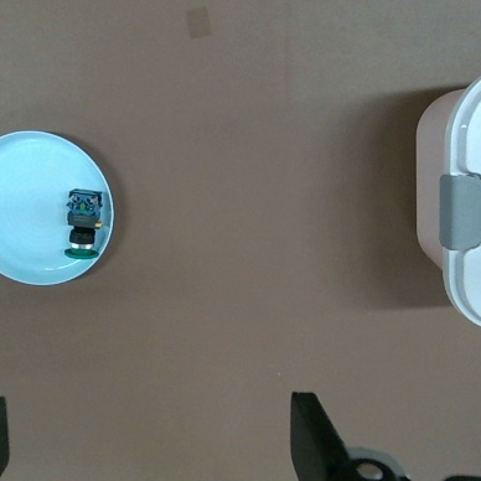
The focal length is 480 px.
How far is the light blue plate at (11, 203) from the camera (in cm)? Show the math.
True size ~ 18.5 cm
Opposite edges: (35, 132), (35, 285)
Size in pixels = 285 - 132 = 153 px
Depth = focal length * true size / size in pixels = 480 * 18.5 / 153 = 58.0 cm
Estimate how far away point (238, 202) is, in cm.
56.5
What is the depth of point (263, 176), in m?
0.556
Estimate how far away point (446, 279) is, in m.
0.427
